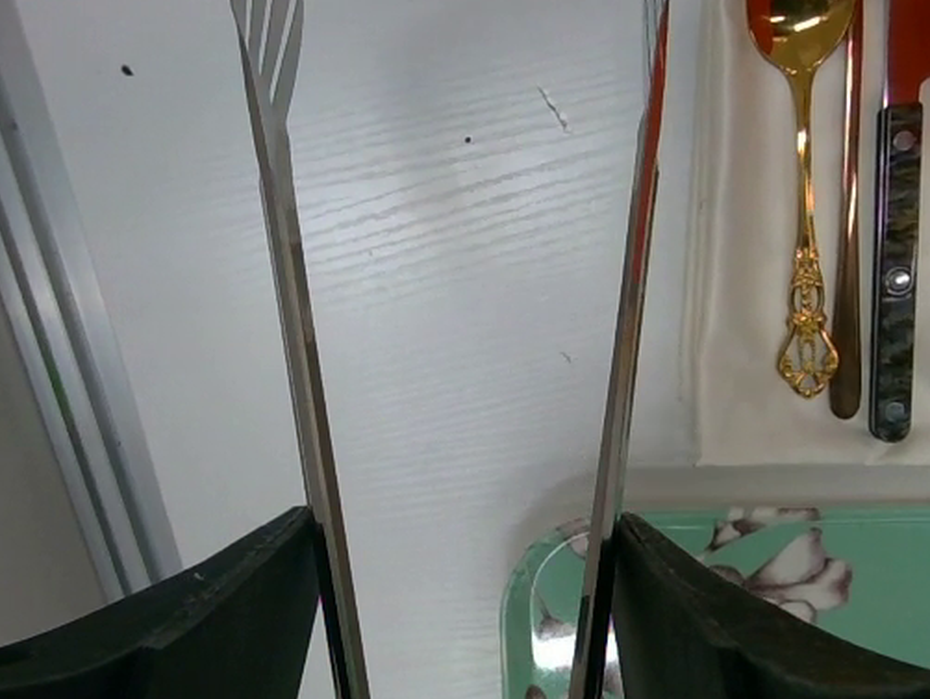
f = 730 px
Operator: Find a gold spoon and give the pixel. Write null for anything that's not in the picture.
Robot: (806, 173)
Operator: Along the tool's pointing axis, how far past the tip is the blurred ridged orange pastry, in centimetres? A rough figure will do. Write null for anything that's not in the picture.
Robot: null
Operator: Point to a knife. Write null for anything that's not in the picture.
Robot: (895, 230)
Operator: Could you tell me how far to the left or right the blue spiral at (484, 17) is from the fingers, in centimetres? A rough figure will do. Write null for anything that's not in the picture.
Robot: null
